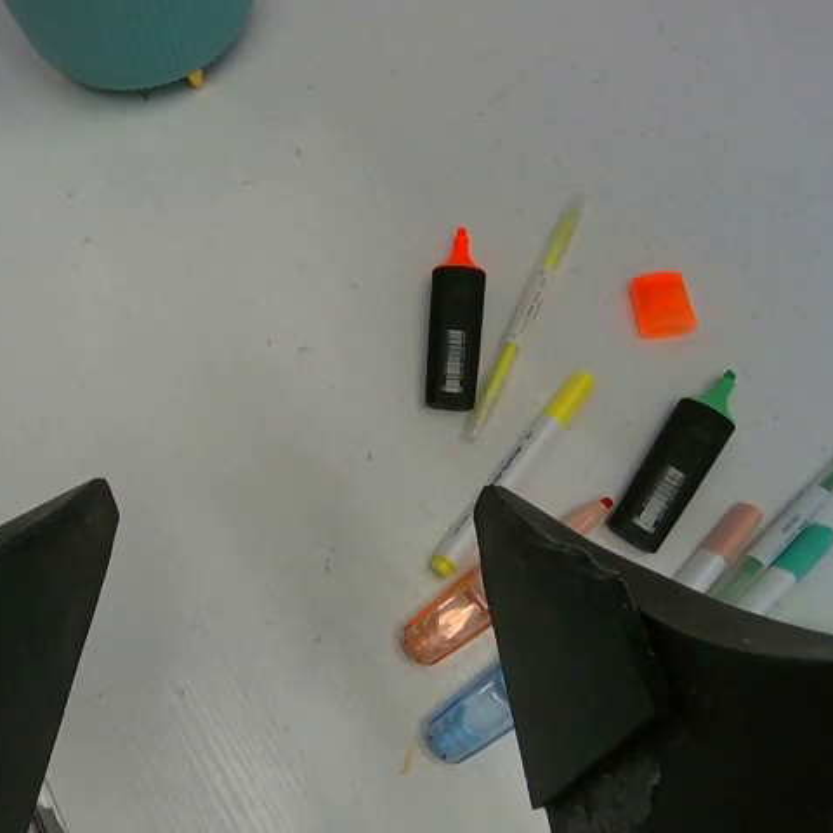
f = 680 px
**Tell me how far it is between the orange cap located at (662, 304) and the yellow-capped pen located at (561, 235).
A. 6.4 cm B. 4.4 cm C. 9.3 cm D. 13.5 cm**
A. 6.4 cm

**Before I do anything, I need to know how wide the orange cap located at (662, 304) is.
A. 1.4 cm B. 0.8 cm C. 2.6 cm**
C. 2.6 cm

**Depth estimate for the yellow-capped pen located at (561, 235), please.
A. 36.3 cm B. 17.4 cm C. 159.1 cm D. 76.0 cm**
A. 36.3 cm

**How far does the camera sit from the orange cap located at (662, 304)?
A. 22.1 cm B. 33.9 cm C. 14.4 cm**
B. 33.9 cm

